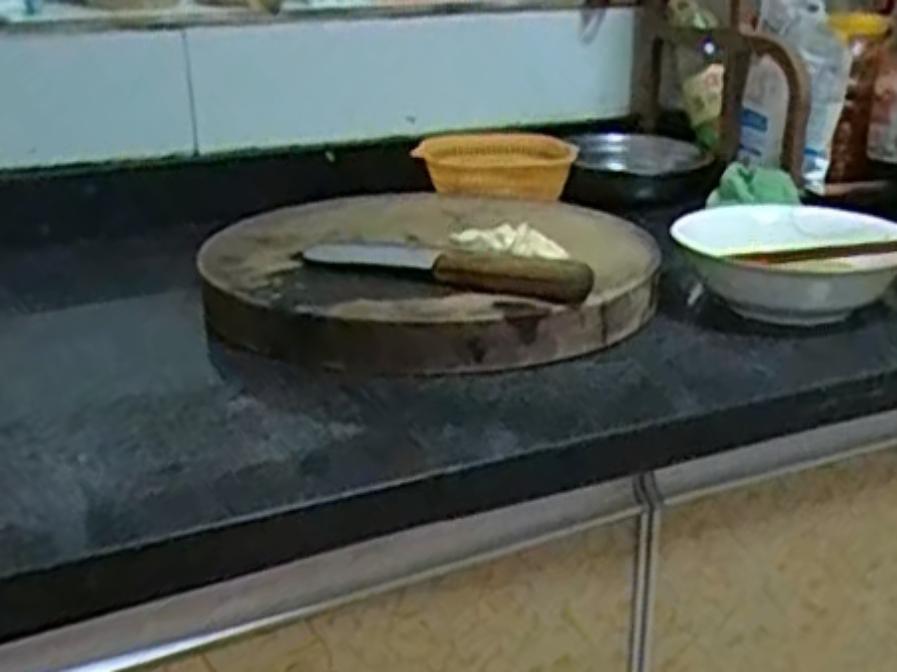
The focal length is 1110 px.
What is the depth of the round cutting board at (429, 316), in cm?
81.7
